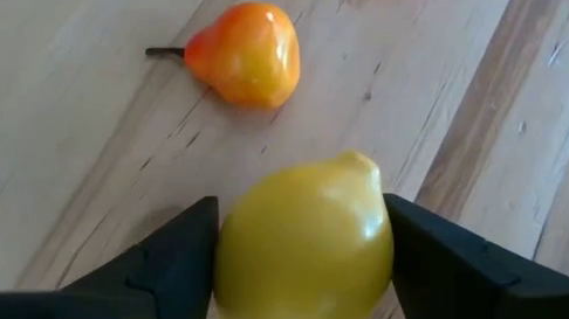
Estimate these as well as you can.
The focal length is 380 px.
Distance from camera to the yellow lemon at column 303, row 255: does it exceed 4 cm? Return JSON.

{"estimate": true}

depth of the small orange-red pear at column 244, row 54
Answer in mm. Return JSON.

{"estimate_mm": 101}

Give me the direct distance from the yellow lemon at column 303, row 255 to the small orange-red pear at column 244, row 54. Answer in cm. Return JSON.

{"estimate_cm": 5.5}

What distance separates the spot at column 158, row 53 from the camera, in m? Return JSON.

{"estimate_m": 0.124}

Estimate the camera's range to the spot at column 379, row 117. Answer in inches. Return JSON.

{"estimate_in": 5.2}

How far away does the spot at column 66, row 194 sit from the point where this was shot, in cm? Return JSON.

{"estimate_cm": 11.3}

